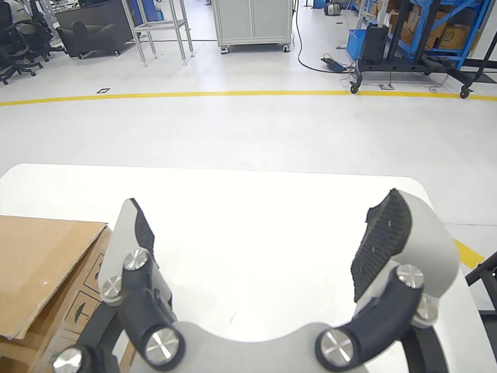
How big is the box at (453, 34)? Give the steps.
Real size ≈ 25.1 cm
Edges: (448, 49), (458, 24)
Size in pixels = √((458 - 448)² + (49 - 24)²) = 27 px
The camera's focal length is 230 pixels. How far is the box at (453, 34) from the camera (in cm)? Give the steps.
Depth = focal length · real size / size in pixels = 230 · 25.1 / 27 = 213.8 cm
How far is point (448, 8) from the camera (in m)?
2.186
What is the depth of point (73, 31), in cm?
331.8
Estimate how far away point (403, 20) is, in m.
1.901
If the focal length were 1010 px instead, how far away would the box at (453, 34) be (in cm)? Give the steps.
Depth = focal length · real size / size in pixels = 1010 · 25.1 / 27 = 938.9 cm
